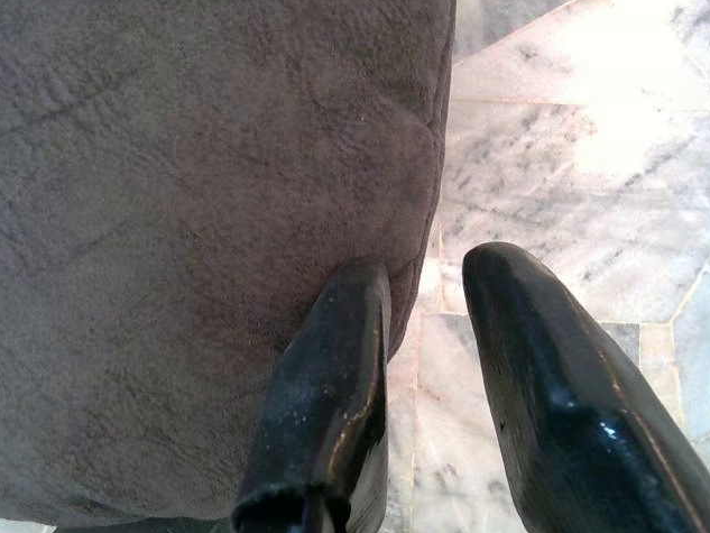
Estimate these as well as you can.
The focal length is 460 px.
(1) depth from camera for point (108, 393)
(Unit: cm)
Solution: approximately 9.3 cm
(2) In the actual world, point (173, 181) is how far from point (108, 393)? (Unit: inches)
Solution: approximately 1.8 in
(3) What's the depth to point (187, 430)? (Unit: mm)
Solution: approximately 95 mm
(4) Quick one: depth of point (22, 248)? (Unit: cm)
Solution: approximately 9.0 cm
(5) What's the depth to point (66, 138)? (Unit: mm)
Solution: approximately 88 mm
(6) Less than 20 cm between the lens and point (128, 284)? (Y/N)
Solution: Y
